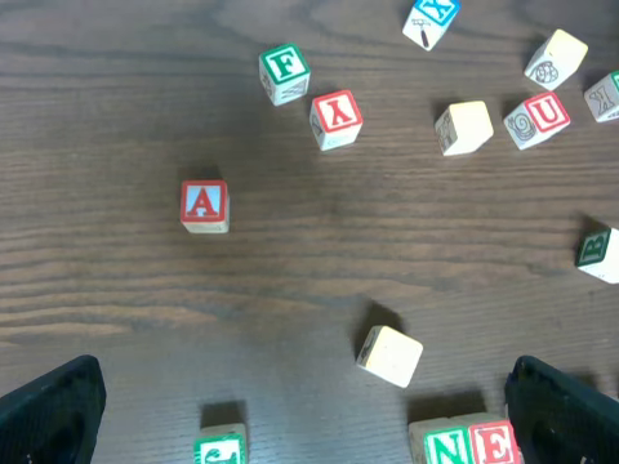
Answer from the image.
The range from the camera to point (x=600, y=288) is 33.2 centimeters.
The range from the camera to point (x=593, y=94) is 36.4 centimeters.
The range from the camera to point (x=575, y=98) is 37.3 centimeters.
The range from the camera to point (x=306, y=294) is 30.7 centimeters.
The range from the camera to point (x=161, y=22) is 34.9 centimeters.
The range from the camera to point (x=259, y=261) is 30.9 centimeters.
